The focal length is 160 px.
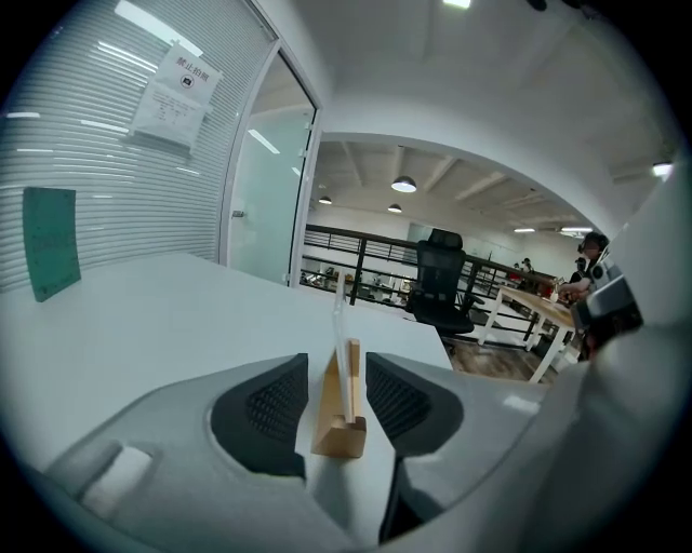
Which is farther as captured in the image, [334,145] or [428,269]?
[334,145]

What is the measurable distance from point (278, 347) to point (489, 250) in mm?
7374

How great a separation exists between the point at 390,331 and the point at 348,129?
2.213 meters

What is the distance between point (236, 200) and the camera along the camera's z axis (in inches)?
70.52

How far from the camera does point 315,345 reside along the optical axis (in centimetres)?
24.6

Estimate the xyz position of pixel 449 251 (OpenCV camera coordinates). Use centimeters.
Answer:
(106.8, -22.5, 146.6)

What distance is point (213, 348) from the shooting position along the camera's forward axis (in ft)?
0.604

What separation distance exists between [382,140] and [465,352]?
2.629 meters

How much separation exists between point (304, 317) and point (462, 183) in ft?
19.846

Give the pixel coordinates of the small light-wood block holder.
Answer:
[337, 433]

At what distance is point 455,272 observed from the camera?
1467 millimetres

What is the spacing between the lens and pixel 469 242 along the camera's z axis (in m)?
5.021

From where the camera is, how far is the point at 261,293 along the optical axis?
38.5cm

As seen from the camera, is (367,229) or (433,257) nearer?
(433,257)

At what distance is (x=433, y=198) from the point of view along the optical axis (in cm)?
483.3

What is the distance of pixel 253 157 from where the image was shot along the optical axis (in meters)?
1.641

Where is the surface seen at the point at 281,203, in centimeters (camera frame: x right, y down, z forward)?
(-69.6, -79.8, 171.6)

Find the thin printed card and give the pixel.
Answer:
(341, 325)

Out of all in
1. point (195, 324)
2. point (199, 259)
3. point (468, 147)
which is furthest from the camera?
point (468, 147)
